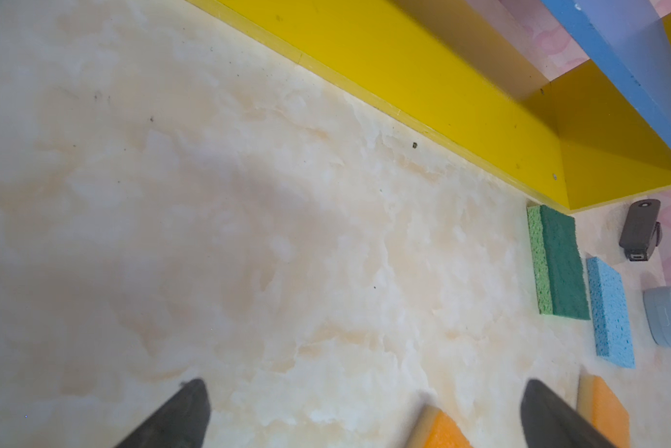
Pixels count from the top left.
Picture-wise, is the dark green sponge at x=559, y=284 up or down from the orange sponge at x=601, y=408? Up
Would a 6 cm forward shift leave the gripper's fingertips short of the orange sponge at x=601, y=408? Reply YES or NO. YES
Along the horizontal axis, is the end effector left of the dark green sponge at x=559, y=284? Reply YES or NO. YES
Is a rightward move of the orange sponge at x=601, y=408 required to bring it in line with the stationary gripper? Reply YES or NO. NO
